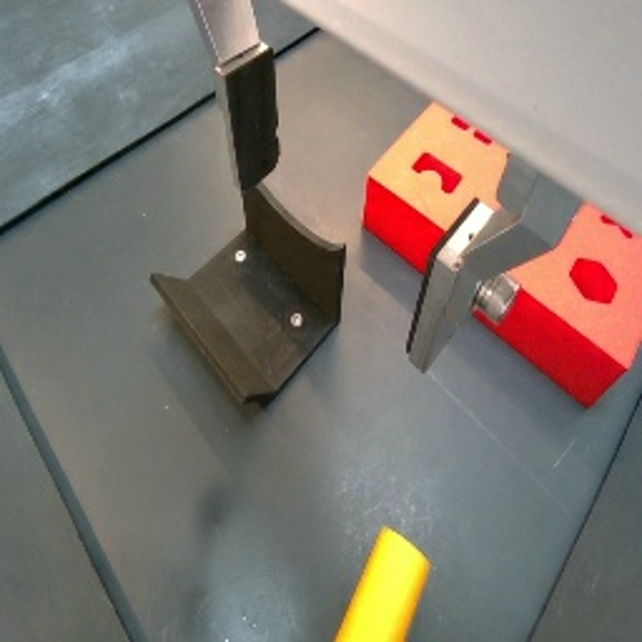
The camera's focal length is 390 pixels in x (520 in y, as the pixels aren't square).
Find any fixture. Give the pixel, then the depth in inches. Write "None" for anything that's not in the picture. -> (x=252, y=314), 13.4 inches
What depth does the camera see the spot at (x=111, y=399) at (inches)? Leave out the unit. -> 12.3
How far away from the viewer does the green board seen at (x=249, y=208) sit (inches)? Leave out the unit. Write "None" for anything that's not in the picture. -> None
